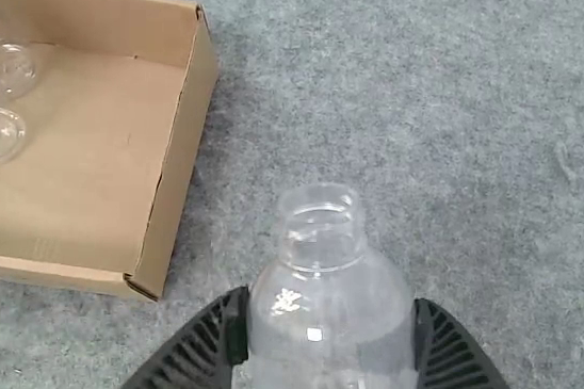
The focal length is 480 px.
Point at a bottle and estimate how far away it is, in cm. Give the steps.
Location: (331, 322)
Edge pixels: (250, 339), (412, 333)
Apparent size = √((412 − 250)² + (339 − 333)²) = 162 px
Physical size ≈ 4.5 cm
Depth = focal length × physical size ÷ apparent size = 480 × 4.5 ÷ 162 = 13.3 cm
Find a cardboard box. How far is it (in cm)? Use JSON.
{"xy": [80, 214], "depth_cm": 27.7}
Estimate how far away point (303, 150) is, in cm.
30.0
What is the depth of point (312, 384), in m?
0.136
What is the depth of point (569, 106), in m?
0.322
